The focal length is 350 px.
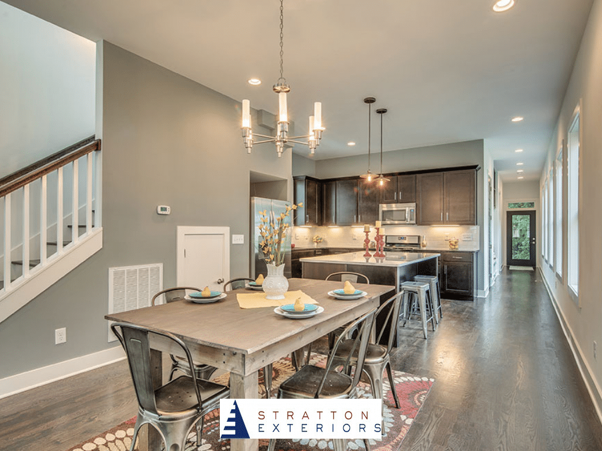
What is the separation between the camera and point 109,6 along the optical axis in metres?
2.78

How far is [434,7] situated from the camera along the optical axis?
9.10 ft

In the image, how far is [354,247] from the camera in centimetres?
801

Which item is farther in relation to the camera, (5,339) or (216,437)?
(5,339)

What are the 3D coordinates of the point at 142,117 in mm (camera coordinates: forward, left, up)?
(3588, 1607, 1100)

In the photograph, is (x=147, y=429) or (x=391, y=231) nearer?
(x=147, y=429)

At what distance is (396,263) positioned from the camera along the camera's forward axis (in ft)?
12.6

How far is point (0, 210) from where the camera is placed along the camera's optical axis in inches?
133

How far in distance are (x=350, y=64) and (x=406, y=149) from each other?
4112mm

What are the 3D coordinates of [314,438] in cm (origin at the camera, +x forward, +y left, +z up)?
(198, -7, -119)

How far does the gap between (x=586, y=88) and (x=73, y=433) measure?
4.61 m

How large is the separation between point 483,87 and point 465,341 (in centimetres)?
300

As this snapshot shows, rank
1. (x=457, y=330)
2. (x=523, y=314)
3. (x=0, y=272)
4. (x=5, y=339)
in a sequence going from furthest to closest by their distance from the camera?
1. (x=523, y=314)
2. (x=457, y=330)
3. (x=0, y=272)
4. (x=5, y=339)

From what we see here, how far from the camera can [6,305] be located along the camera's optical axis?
2.65 metres

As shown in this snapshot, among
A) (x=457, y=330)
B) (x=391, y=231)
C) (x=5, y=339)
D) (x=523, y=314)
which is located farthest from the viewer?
(x=391, y=231)

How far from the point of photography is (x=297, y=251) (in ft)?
22.6

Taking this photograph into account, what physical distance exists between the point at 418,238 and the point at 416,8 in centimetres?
510

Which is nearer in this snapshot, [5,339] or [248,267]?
[5,339]

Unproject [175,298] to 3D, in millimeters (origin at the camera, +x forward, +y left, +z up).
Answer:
(2756, 978, -566)

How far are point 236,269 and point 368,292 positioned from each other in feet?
7.96

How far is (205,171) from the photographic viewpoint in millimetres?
4262

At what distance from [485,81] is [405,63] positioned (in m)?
1.14

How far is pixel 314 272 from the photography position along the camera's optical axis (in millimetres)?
4387
